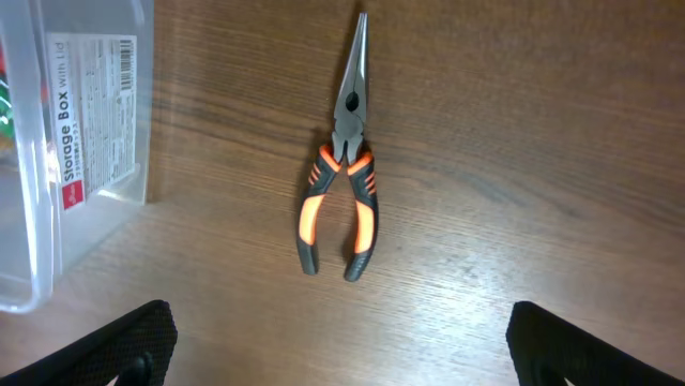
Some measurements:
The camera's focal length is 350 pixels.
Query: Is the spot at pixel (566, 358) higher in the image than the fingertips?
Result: No.
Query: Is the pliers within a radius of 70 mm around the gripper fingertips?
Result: No.
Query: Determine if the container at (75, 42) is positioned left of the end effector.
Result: Yes.
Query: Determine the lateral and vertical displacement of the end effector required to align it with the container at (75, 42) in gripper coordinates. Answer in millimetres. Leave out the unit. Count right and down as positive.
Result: (-115, -68)
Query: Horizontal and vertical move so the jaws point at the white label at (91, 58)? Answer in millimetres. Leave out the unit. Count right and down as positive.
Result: (-117, -61)
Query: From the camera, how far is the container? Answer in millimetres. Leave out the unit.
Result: 150
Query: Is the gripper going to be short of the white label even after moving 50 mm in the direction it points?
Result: Yes.
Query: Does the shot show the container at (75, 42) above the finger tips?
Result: Yes.
